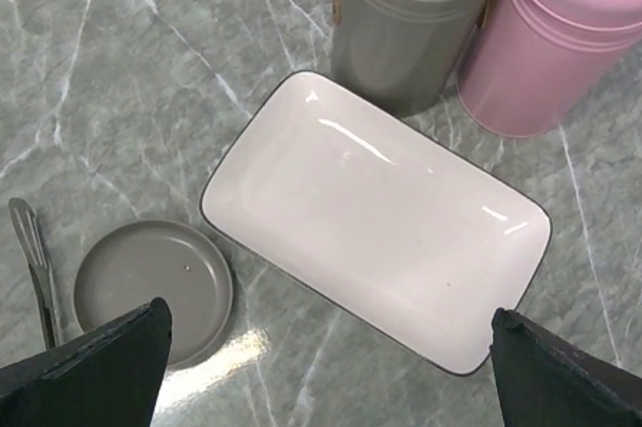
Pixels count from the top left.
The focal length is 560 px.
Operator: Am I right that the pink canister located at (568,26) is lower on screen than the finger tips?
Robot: No.
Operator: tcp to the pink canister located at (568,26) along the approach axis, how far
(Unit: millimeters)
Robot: About 247 millimeters along the axis.
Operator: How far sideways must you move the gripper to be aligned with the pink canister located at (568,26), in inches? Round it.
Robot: Best guess: 5 inches right.
